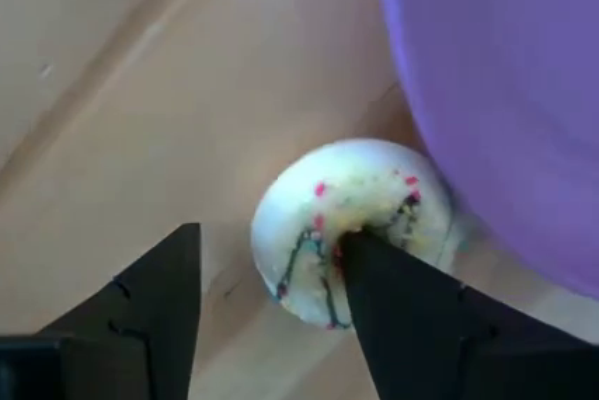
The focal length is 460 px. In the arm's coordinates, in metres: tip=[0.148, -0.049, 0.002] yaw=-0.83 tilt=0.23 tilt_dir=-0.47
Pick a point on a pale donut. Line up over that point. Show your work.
Pale donut: pixel (331, 198)
Where the gripper would land: (278, 245)
Gap right in the image ≈ 0.011 m
Gap up in the image ≈ 0.013 m
Image right, in the arm's axes = (cos(yaw), sin(yaw)) = (cos(-0.83), sin(-0.83)) = (0.675, -0.738)
Image up, in the arm's axes = (-sin(yaw), cos(yaw)) = (0.738, 0.675)
Move = gap right · image right + gap up · image up = 0.011 · (0.675, -0.738) + 0.013 · (0.738, 0.675) = (0.017, 0.001) m
Goal = tip + move = (0.148, -0.049) + (0.017, 0.001) = (0.165, -0.048) m
Length of the move = √(0.017² + 0.001²) = 0.017 m
Lined up already (within 0.02 m)? 0.017 < 0.02, so yes
